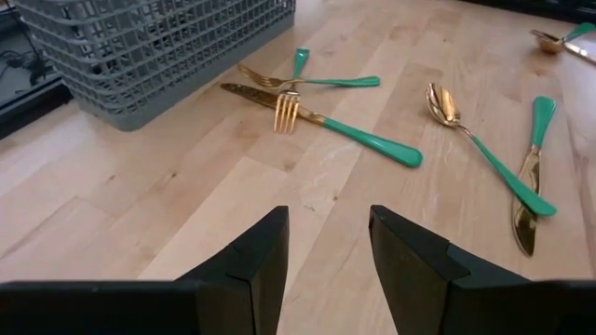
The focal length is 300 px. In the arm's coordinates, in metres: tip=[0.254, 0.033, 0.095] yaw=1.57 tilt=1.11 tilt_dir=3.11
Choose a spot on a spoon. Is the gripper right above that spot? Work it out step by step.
Spoon: pixel (440, 100)
Spot straight below the gripper: (305, 316)
Error right in the picture ≈ 0.142 m
Error up in the picture ≈ 0.211 m
Picture right, in the arm's axes = (cos(yaw), sin(yaw)) = (cos(1.57), sin(1.57)) = (0.001, 1.000)
Picture up, in the arm's axes = (-sin(yaw), cos(yaw)) = (-1.000, 0.001)
Move = error right * picture right + error up * picture up = 0.142 * (0.001, 1.000) + 0.211 * (-1.000, 0.001) = (-0.211, 0.142) m
Target = tip + move = (0.254, 0.033) + (-0.211, 0.142) = (0.043, 0.175) m
Length of the move = sqrt((-0.211)^2 + 0.142^2) = 0.254 m
Lined up (within 0.02 m)? 0.254 >= 0.02, so no
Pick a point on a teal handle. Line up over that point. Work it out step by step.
Teal handle: pixel (398, 152)
Spot straight below the gripper: (305, 316)
Error right in the picture ≈ 0.085 m
Error up in the picture ≈ 0.141 m
Picture right, in the arm's axes = (cos(yaw), sin(yaw)) = (cos(1.57), sin(1.57)) = (0.001, 1.000)
Picture up, in the arm's axes = (-sin(yaw), cos(yaw)) = (-1.000, 0.001)
Move = error right * picture right + error up * picture up = 0.085 * (0.001, 1.000) + 0.141 * (-1.000, 0.001) = (-0.141, 0.085) m
Target = tip + move = (0.254, 0.033) + (-0.141, 0.085) = (0.113, 0.118) m
Length of the move = sqrt((-0.141)^2 + 0.085^2) = 0.165 m
Lined up already (within 0.02 m)? 0.165 >= 0.02, so no
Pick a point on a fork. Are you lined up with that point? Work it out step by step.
Fork: pixel (272, 83)
Spot straight below the gripper: (305, 316)
Error right in the picture ≈ -0.036 m
Error up in the picture ≈ 0.231 m
Picture right, in the arm's axes = (cos(yaw), sin(yaw)) = (cos(1.57), sin(1.57)) = (0.001, 1.000)
Picture up, in the arm's axes = (-sin(yaw), cos(yaw)) = (-1.000, 0.001)
Move = error right * picture right + error up * picture up = -0.036 * (0.001, 1.000) + 0.231 * (-1.000, 0.001) = (-0.231, -0.036) m
Target = tip + move = (0.254, 0.033) + (-0.231, -0.036) = (0.023, -0.003) m
Length of the move = sqrt((-0.231)^2 + (-0.036)^2) = 0.234 m
Lined up (within 0.02 m)? 0.234 >= 0.02, so no
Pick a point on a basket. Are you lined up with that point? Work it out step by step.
Basket: pixel (137, 51)
Spot straight below the gripper: (305, 316)
Error right in the picture ≈ -0.148 m
Error up in the picture ≈ 0.188 m
Picture right, in the arm's axes = (cos(yaw), sin(yaw)) = (cos(1.57), sin(1.57)) = (0.001, 1.000)
Picture up, in the arm's axes = (-sin(yaw), cos(yaw)) = (-1.000, 0.001)
Move = error right * picture right + error up * picture up = -0.148 * (0.001, 1.000) + 0.188 * (-1.000, 0.001) = (-0.188, -0.148) m
Target = tip + move = (0.254, 0.033) + (-0.188, -0.148) = (0.066, -0.115) m
Length of the move = sqrt((-0.188)^2 + (-0.148)^2) = 0.239 m
Lined up (within 0.02 m)? 0.239 >= 0.02, so no
